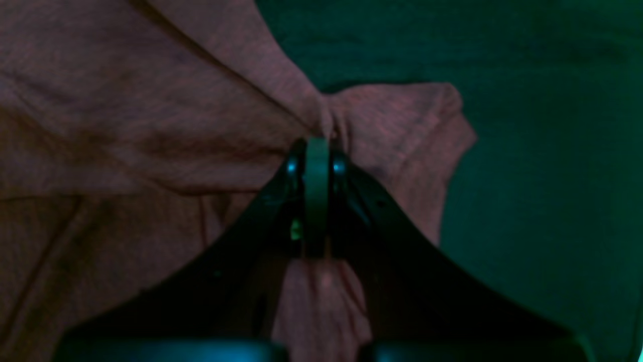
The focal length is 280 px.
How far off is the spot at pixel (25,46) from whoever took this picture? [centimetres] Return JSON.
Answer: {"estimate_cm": 11}
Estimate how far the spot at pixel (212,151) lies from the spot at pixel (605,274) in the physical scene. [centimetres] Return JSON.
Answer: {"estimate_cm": 22}
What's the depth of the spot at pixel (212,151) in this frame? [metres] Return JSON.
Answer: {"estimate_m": 0.12}
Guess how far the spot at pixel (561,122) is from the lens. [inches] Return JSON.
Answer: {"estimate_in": 5}
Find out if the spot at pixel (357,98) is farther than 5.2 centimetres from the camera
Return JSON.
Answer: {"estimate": true}
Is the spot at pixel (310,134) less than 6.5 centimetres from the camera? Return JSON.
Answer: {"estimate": false}
